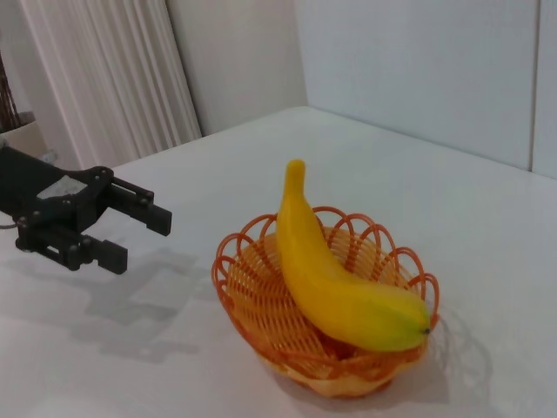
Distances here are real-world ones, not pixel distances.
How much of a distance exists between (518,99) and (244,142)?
14.16 inches

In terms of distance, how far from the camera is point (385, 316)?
0.887 feet

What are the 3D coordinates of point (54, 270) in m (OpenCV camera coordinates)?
(-0.213, 0.056, 0.493)

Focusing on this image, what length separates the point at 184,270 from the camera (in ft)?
1.477

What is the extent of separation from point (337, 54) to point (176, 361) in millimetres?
477

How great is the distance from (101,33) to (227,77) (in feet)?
0.885

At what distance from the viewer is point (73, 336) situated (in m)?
0.395

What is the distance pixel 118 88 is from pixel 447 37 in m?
0.800

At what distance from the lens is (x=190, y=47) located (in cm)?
115.0

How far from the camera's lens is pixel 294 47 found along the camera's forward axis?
80.4 centimetres

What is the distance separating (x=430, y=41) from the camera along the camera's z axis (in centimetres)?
54.1

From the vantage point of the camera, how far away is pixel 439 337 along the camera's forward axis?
32.6 cm

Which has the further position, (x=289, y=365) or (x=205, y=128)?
(x=205, y=128)

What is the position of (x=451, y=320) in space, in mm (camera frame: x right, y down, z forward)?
(106, 70, 337)

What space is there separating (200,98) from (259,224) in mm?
794

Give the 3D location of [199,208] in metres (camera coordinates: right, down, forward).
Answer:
(-0.089, -0.002, 0.555)

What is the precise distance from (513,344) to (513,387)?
34 millimetres

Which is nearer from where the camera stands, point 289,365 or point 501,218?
point 289,365

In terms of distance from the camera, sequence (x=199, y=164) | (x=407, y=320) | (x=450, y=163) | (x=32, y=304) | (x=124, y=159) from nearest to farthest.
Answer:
(x=407, y=320) < (x=32, y=304) < (x=450, y=163) < (x=199, y=164) < (x=124, y=159)

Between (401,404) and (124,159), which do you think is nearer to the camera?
(401,404)

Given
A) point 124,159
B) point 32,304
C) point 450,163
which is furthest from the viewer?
point 124,159

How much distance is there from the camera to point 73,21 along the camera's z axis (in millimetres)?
1031

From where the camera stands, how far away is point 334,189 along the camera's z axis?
0.537 m
